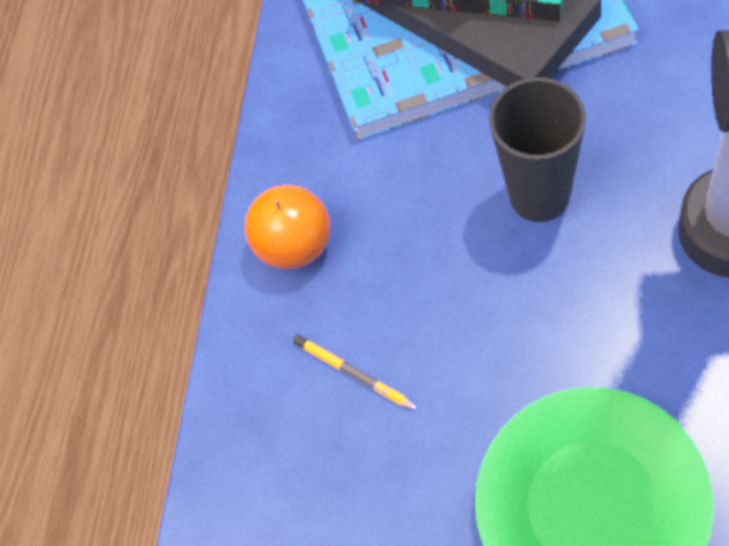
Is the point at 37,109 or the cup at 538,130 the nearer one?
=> The cup at 538,130, it seems.
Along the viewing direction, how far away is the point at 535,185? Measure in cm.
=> About 78.3 cm from the camera.
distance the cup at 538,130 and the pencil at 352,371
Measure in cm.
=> Estimated: 21.8 cm.
